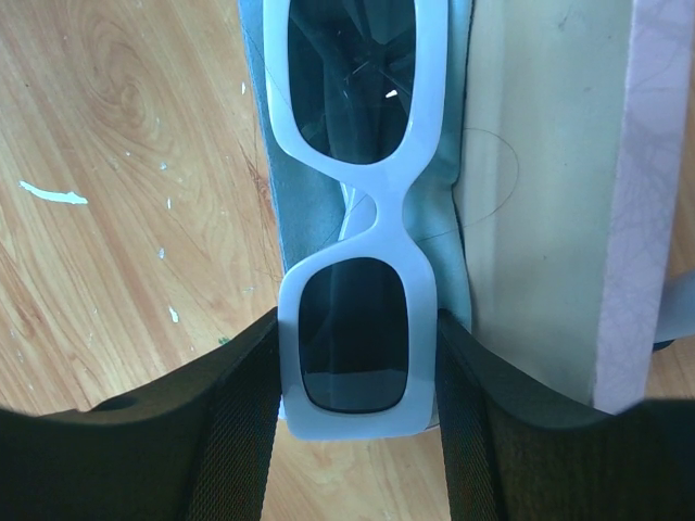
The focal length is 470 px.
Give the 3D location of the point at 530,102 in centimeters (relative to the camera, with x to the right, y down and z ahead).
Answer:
(4.1, -3.6, 10.2)

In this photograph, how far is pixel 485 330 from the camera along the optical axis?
5.17 inches

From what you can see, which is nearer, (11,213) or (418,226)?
(418,226)

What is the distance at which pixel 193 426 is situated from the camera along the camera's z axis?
7.1 centimetres

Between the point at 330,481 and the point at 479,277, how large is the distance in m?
0.118

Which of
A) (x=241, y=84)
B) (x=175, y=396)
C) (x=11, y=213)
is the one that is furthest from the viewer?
(x=11, y=213)

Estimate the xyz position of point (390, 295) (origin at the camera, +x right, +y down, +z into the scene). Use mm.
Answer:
(12, 10, 128)

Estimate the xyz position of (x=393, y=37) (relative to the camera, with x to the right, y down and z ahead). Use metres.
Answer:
(0.012, -0.055, 0.114)

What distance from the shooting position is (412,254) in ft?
0.405

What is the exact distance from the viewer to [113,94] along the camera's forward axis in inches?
7.15

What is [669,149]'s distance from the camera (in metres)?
0.073

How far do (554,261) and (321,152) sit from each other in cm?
6.1

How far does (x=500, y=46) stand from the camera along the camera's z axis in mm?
110

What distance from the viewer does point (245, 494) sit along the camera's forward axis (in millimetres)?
98

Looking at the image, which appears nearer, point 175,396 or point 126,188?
point 175,396

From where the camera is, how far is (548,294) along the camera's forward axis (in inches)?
3.98

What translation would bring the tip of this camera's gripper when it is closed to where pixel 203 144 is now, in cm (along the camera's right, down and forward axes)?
(-5.7, -6.1, 2.6)

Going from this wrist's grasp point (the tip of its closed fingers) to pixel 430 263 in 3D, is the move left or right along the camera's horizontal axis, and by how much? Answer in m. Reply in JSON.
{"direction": "right", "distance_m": 0.020}

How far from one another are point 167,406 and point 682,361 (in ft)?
0.495

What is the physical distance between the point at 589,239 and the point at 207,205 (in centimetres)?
13.8

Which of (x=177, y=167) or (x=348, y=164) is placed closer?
(x=348, y=164)

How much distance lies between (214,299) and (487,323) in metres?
0.111

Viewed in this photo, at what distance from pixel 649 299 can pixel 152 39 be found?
0.176m

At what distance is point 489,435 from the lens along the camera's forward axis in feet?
0.220

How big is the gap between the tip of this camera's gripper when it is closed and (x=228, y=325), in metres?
0.068

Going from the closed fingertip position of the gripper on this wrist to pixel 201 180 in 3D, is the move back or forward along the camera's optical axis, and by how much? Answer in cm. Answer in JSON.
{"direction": "forward", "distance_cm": 3.0}

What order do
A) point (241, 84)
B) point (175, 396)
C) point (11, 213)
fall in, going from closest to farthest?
point (175, 396)
point (241, 84)
point (11, 213)
